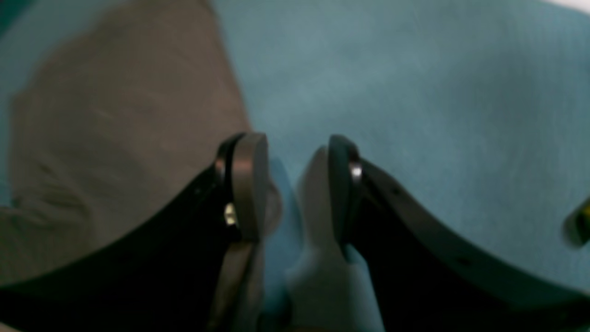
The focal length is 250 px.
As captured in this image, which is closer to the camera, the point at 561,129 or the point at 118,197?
the point at 561,129

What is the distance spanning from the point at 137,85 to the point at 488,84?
0.612ft

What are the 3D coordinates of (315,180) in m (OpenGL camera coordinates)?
(0.009, -0.007, -0.121)

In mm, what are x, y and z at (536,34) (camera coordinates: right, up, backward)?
(99, 54, -102)

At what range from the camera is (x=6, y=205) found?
0.151m

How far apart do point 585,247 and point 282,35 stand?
15.7 cm

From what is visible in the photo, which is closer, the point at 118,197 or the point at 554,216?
the point at 554,216

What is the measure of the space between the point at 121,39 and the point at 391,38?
16.4 cm

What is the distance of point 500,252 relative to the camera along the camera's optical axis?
3.92 inches

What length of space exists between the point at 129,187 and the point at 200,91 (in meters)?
0.065

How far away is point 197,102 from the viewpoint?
0.141 m

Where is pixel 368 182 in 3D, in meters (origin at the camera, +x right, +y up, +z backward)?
(0.024, -0.005, -0.084)

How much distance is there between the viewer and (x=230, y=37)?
0.139 m

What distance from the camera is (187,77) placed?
0.480 feet

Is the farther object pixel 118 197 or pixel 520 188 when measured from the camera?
pixel 118 197

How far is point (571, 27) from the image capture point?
9.9 centimetres

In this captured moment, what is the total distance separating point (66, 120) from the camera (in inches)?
6.04

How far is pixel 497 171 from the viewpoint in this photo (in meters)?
0.102

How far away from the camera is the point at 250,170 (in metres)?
0.084

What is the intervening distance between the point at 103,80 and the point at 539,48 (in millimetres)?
232
